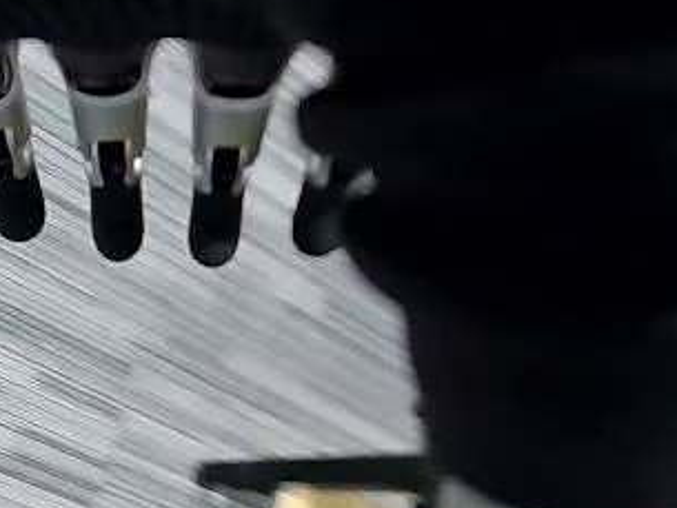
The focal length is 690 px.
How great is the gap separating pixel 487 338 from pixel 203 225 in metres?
0.12

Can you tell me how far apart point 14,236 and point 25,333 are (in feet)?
1.46

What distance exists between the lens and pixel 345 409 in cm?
79.5

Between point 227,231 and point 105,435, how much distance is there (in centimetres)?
49.4

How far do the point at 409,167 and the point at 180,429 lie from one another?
63.7cm

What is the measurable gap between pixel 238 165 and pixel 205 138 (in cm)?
1.1

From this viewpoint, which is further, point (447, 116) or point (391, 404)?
point (391, 404)

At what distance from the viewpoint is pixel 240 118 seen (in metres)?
0.14

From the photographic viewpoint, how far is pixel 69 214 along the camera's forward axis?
0.64 m

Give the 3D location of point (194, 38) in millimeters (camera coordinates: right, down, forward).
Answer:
(-19, -27, 92)

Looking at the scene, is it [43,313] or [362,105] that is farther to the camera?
[43,313]

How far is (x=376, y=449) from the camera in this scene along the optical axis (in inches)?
31.92

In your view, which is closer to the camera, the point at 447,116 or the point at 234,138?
the point at 447,116

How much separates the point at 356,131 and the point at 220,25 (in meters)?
0.03

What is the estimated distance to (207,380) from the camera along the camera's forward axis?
2.256 ft

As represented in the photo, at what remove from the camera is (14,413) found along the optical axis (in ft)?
1.82

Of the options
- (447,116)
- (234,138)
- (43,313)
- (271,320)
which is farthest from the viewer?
(271,320)

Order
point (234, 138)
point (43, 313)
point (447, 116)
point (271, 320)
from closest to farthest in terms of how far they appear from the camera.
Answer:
point (447, 116), point (234, 138), point (43, 313), point (271, 320)

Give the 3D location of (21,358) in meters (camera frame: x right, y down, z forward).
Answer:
(-0.277, 0.089, 0.572)

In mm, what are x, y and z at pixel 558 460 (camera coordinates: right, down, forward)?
(19, 19, 64)

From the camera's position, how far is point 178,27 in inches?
3.40

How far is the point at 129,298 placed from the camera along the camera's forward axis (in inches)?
25.90

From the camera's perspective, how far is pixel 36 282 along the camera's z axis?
0.60m
